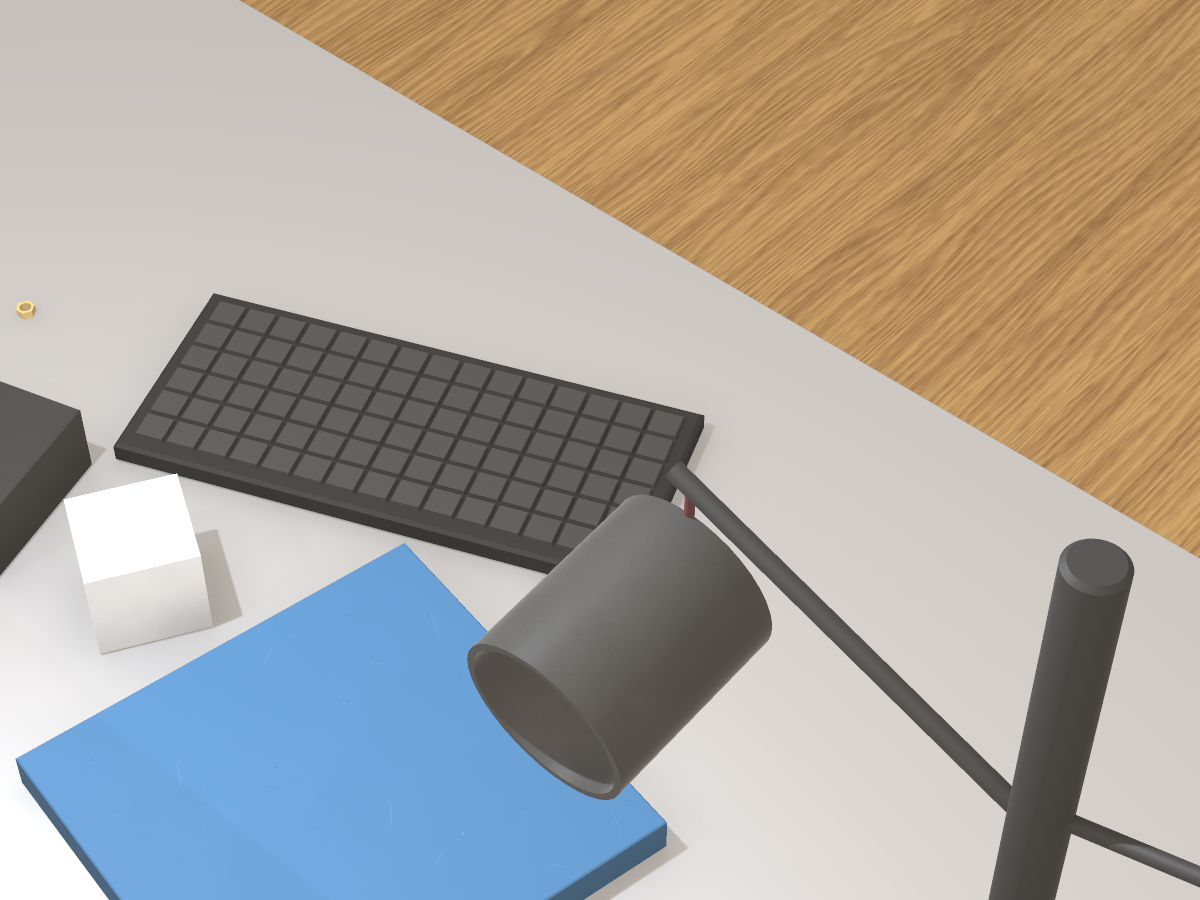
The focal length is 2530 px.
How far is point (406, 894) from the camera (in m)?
1.19
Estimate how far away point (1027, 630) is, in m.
1.32
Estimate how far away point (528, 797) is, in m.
1.22
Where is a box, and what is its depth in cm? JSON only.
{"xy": [330, 768], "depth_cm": 123.5}
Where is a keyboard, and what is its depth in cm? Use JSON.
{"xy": [402, 434], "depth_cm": 139.4}
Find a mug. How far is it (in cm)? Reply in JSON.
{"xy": [621, 645], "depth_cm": 86.1}
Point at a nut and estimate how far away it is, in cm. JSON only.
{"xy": [24, 307], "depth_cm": 148.4}
